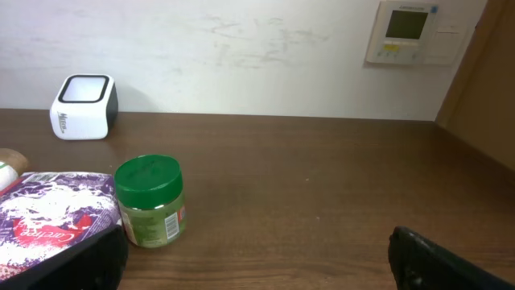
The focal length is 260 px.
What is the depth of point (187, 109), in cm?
62.0
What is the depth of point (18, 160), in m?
0.35
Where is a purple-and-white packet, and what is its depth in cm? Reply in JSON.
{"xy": [58, 205], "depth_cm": 25.0}
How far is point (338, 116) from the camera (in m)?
0.67
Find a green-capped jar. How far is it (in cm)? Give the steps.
Location: (149, 176)
Edges: (145, 156), (156, 247)
Apparent size = sqrt((156 - 145)**2 + (247 - 156)**2) = 92 px
True size ~ 10.0 cm
Distance = focal length * true size / apparent size = 260 * 10.0 / 92 = 28.3 cm
